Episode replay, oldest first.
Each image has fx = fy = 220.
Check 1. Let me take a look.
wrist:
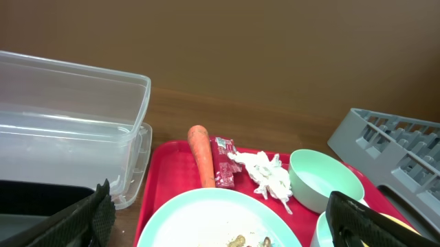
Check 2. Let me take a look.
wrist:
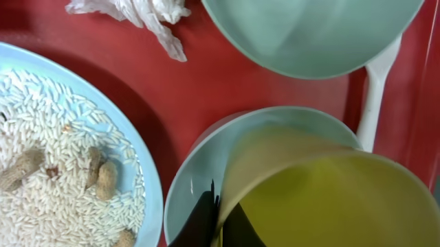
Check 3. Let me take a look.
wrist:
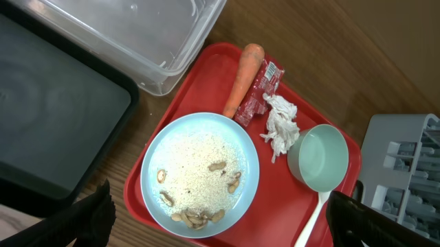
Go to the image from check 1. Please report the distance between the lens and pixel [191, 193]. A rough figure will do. 29 cm
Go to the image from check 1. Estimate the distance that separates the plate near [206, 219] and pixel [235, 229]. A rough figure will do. 4 cm
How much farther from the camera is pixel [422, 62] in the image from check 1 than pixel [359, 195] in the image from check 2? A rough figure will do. 56 cm
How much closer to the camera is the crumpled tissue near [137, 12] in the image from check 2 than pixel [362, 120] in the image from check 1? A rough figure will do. 36 cm
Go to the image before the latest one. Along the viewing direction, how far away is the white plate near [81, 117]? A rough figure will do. 13 cm
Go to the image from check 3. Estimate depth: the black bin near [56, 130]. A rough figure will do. 28 cm
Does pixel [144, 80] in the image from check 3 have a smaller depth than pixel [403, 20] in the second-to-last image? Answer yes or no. no
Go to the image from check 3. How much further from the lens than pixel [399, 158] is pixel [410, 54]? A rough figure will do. 14 cm
